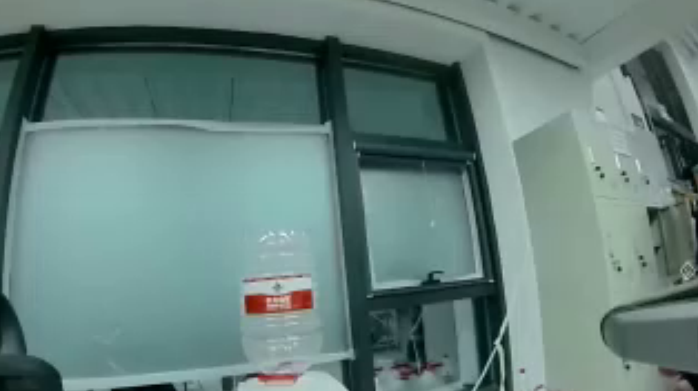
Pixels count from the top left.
the bottle at (x=281, y=334)_width	20.5 cm
longest side of the bottle at (x=281, y=334)	40.5 cm
camera-to-bottle at (x=281, y=334) distance	88.1 cm
